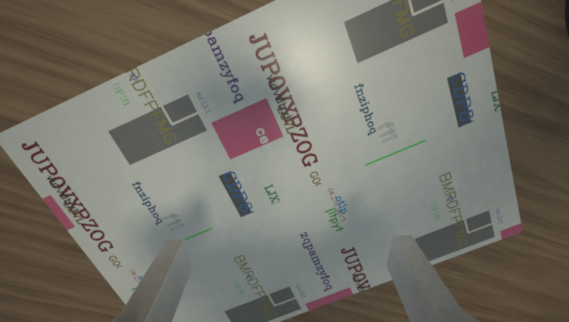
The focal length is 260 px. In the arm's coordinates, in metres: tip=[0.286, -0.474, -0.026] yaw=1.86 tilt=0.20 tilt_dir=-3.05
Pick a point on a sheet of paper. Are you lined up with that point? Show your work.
Sheet of paper: at (284, 155)
Spot straight below the gripper: (283, 196)
Offset right in the image ≈ 0.002 m
Offset up in the image ≈ 0.030 m
Image right, in the arm's axes = (cos(yaw), sin(yaw)) = (cos(1.86), sin(1.86)) = (-0.285, 0.958)
Image up, in the arm's axes = (-sin(yaw), cos(yaw)) = (-0.958, -0.285)
Move = offset right · image right + offset up · image up = 0.002 · (-0.285, 0.958) + 0.030 · (-0.958, -0.285) = (-0.029, -0.007) m
Goal = tip + move = (0.286, -0.474) + (-0.029, -0.007) = (0.257, -0.481) m
Length of the move = √((-0.029)² + (-0.007)²) = 0.030 m
Lined up (within 0.02 m)? 0.030 ≥ 0.02, so no
